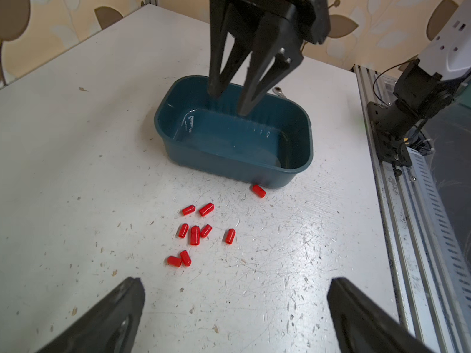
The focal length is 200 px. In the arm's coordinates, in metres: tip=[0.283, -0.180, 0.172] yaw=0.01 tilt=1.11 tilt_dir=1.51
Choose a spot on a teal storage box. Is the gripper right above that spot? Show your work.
Teal storage box: at (256, 148)
Spot straight below the gripper: (216, 310)
Error right in the image ~ 0.061 m
Error up in the image ~ 0.241 m
Image right, in the arm's axes = (cos(yaw), sin(yaw)) = (cos(0.01), sin(0.01)) = (1.000, 0.010)
Image up, in the arm's axes = (-sin(yaw), cos(yaw)) = (-0.010, 1.000)
Move = error right * image right + error up * image up = 0.061 * (1.000, 0.010) + 0.241 * (-0.010, 1.000) = (0.059, 0.242) m
Goal = tip + move = (0.283, -0.180) + (0.059, 0.242) = (0.342, 0.062) m
Distance to move = sqrt(0.059**2 + 0.242**2) = 0.249 m
Lined up (within 0.02 m)? 0.249 >= 0.02, so no
